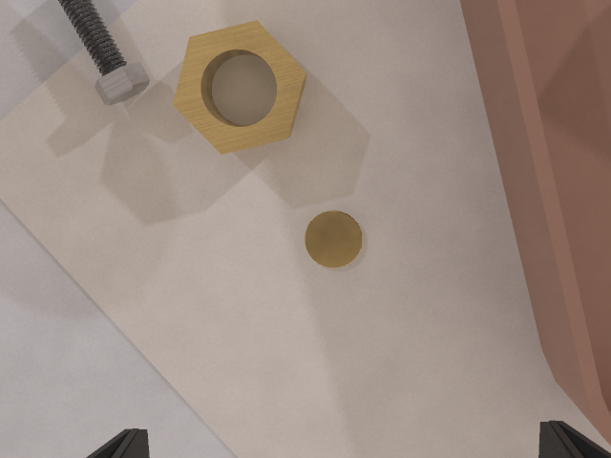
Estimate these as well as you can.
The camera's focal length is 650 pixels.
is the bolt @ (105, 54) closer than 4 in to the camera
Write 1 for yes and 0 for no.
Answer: 0
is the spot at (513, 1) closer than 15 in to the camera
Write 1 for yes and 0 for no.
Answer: 1
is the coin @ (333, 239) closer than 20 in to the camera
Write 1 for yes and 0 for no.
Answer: 1
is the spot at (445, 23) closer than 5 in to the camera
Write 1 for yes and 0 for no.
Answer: 0
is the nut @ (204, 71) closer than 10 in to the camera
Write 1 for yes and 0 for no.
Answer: 1
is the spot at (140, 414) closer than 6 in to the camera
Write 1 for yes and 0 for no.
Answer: 0
